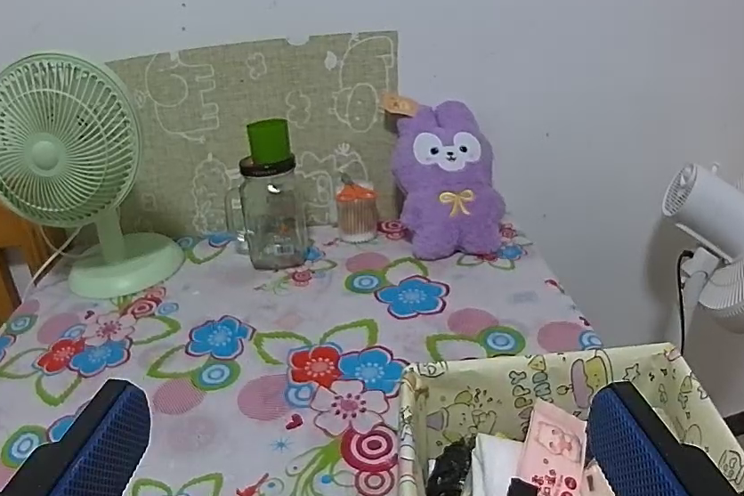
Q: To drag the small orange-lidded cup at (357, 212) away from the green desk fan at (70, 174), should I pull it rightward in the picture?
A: Yes
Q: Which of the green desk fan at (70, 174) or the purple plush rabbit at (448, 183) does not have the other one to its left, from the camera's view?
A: The green desk fan
